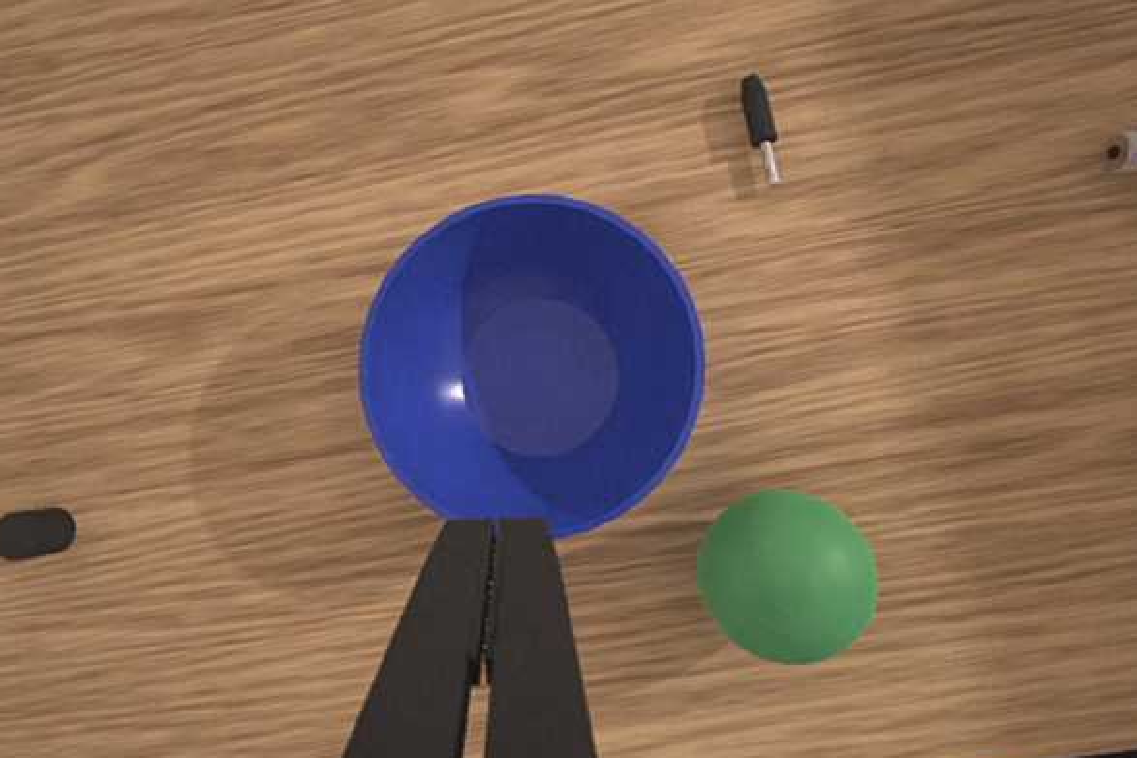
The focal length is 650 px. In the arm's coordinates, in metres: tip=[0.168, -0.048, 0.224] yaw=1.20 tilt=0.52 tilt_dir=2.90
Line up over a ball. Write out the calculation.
Ball: at (787, 576)
Spot straight below the gripper: (557, 482)
Gap right in the picture ≈ 0.071 m
Gap up in the picture ≈ -0.027 m
Picture right, in the arm's axes = (cos(yaw), sin(yaw)) = (cos(1.20), sin(1.20)) = (0.362, 0.932)
Picture up, in the arm's axes = (-sin(yaw), cos(yaw)) = (-0.932, 0.362)
Move = gap right × picture right + gap up × picture up = 0.071 × (0.362, 0.932) + (-0.027) × (-0.932, 0.362) = (0.051, 0.056) m
Target = tip + move = (0.168, -0.048) + (0.051, 0.056) = (0.219, 0.008) m
Length of the move = √(0.051² + 0.056²) = 0.076 m
Lined up already (within 0.02 m)? 0.076 ≥ 0.02, so no
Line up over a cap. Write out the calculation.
Cap: at (33, 534)
Spot straight below the gripper: (557, 482)
Gap right in the picture ≈ -0.207 m
Gap up in the picture ≈ -0.015 m
Picture right, in the arm's axes = (cos(yaw), sin(yaw)) = (cos(1.20), sin(1.20)) = (0.362, 0.932)
Picture up, in the arm's axes = (-sin(yaw), cos(yaw)) = (-0.932, 0.362)
Move = gap right × picture right + gap up × picture up = -0.207 × (0.362, 0.932) + (-0.015) × (-0.932, 0.362) = (-0.061, -0.198) m
Target = tip + move = (0.168, -0.048) + (-0.061, -0.198) = (0.107, -0.246) m
Length of the move = √((-0.061)² + (-0.198)²) = 0.207 m
Lined up already (within 0.02 m)? 0.207 ≥ 0.02, so no
